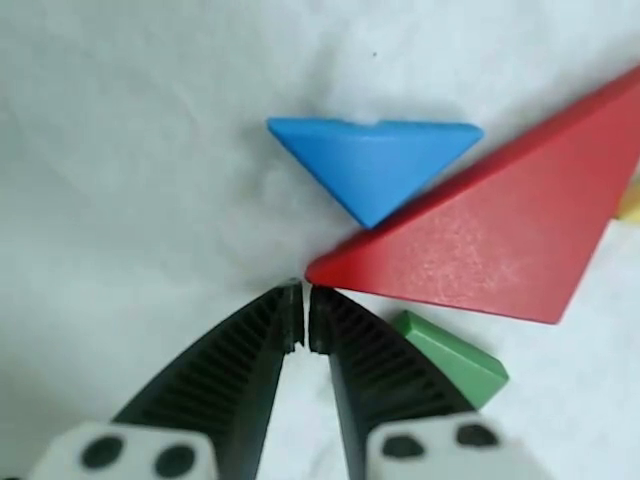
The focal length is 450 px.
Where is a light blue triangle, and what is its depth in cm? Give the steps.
Position in the image: (375, 161)
Endpoints: (372, 226), (375, 123)
Span in the image = √((375 - 372)² + (226 - 123)²) = 103 px
Actual span ≈ 2.4 cm
Distance from the camera = focal length × actual span / span in the image = 450 × 2.4 / 103 = 10.5 cm
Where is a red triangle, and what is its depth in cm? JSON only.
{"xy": [490, 241], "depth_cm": 11.1}
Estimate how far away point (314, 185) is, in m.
0.113
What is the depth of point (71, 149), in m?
0.108
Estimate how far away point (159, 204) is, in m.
0.114
